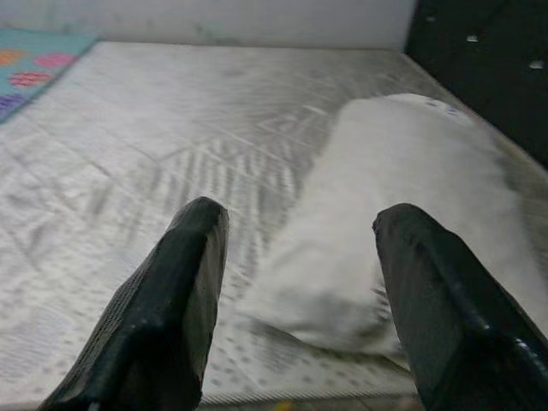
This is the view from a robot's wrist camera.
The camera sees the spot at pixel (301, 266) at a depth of 43.3 centimetres.
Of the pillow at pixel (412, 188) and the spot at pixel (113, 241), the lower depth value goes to the pillow at pixel (412, 188).
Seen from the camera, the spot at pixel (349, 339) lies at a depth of 42.2 centimetres.
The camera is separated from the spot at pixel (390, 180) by 49.0 centimetres.
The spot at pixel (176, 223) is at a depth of 8.2 centimetres.
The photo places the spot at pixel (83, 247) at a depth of 58.6 centimetres.
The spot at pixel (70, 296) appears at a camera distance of 51.1 centimetres.
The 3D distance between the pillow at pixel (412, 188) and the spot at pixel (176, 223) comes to 44.9 centimetres.
